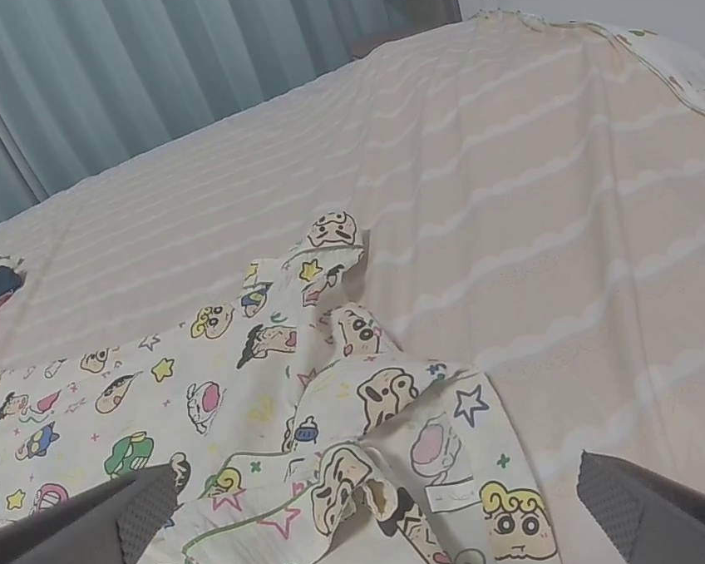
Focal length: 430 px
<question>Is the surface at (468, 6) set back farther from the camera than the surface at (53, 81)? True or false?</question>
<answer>false</answer>
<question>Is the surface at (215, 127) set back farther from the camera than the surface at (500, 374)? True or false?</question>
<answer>true</answer>
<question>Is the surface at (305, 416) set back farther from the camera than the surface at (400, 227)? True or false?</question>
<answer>false</answer>
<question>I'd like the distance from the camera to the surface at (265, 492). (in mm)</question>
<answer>250</answer>
